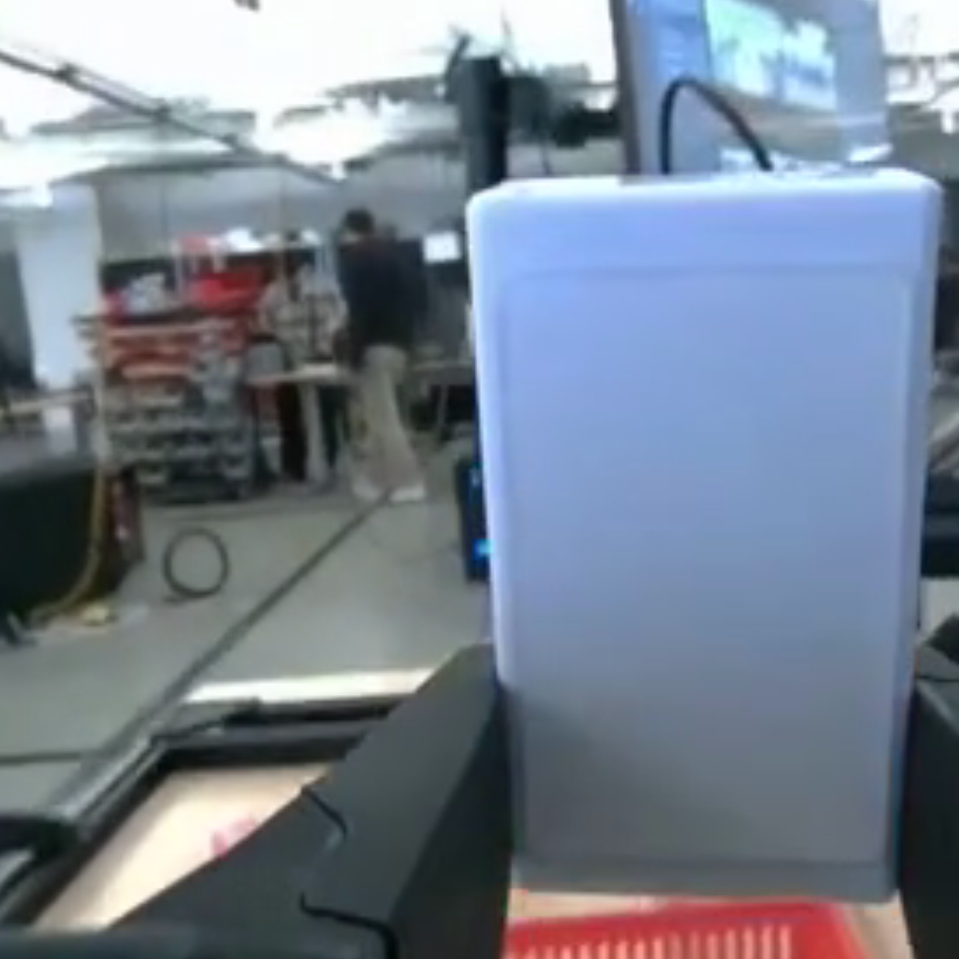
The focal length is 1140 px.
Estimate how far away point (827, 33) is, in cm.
139.9
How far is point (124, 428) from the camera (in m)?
5.02
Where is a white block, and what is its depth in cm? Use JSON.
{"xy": [705, 309], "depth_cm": 8.7}
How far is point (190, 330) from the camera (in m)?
5.04
